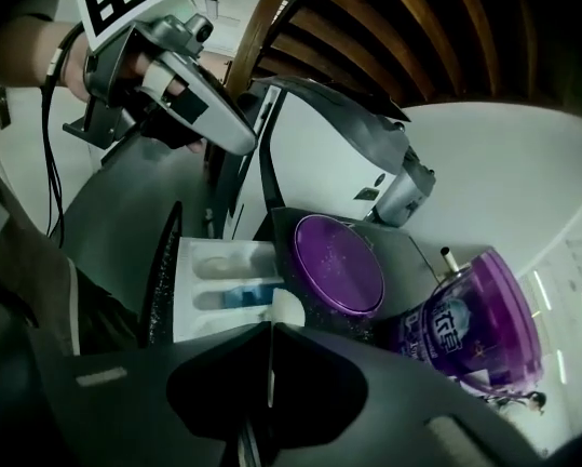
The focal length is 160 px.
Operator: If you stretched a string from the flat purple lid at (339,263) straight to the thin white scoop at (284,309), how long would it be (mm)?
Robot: 122
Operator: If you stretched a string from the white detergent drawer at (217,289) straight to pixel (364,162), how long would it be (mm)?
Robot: 449
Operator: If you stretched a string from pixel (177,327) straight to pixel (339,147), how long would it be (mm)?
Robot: 462
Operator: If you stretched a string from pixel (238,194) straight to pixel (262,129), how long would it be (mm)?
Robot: 278
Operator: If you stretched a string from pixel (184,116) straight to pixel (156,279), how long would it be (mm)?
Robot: 141
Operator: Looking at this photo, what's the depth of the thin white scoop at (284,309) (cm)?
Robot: 12.2
